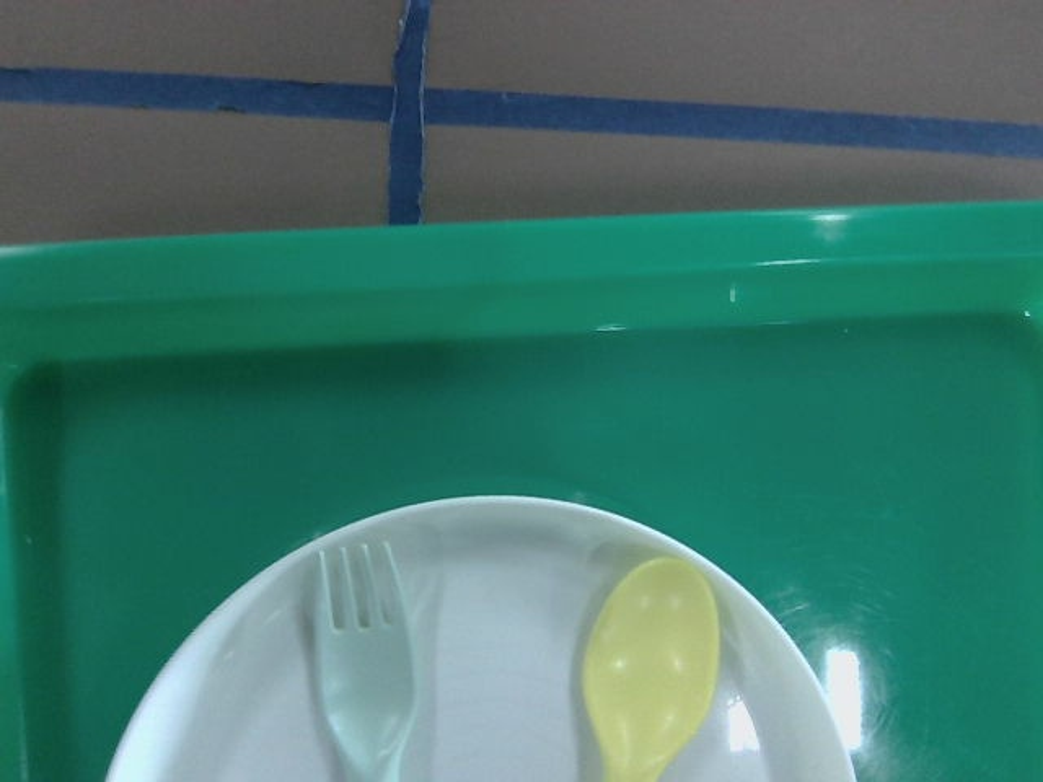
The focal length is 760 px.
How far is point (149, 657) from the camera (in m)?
0.197
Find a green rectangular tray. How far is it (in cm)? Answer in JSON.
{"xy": [802, 391], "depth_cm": 21.3}
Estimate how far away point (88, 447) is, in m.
0.197
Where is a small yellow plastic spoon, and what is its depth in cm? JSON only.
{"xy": [654, 647], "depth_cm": 19.6}
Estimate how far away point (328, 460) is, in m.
0.203
